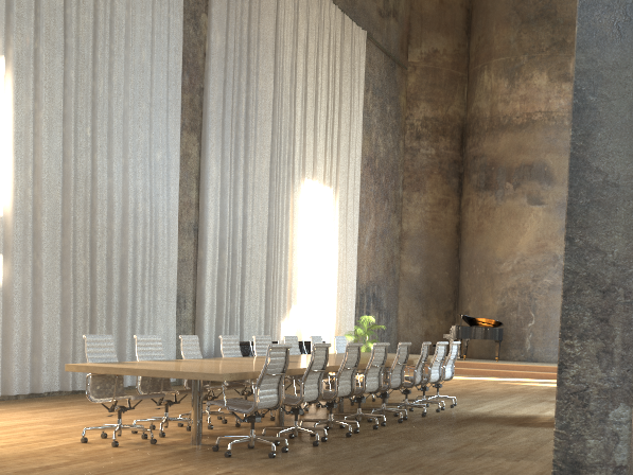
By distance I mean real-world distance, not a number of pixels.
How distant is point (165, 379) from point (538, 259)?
1818 centimetres

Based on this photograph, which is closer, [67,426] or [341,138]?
[67,426]

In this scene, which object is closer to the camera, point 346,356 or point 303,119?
point 346,356

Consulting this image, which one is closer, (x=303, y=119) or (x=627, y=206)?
(x=627, y=206)

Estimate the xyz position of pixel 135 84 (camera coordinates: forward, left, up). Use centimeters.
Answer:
(1564, 282, 235)

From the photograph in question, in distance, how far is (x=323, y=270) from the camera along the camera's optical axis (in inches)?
883

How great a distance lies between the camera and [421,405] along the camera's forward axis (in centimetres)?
1274

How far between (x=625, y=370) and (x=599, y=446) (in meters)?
0.47

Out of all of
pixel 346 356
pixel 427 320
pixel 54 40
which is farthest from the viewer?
pixel 427 320

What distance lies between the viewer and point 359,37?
24.6 meters

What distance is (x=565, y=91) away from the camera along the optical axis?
2671 cm

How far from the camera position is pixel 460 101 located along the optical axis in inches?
1158

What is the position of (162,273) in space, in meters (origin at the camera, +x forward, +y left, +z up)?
(16.17, 2.58, -0.62)

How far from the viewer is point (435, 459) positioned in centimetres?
838

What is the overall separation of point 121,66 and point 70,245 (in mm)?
3109

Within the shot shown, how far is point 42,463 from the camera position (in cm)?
754

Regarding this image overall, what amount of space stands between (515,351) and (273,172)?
33.5ft

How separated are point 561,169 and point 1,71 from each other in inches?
688

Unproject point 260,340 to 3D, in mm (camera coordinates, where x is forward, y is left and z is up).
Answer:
(12341, 742, -1357)

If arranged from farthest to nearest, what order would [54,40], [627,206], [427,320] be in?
[427,320] → [54,40] → [627,206]

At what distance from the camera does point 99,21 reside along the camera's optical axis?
1478cm

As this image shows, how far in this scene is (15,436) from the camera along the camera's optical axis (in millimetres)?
9193

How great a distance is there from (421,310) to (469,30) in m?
8.73
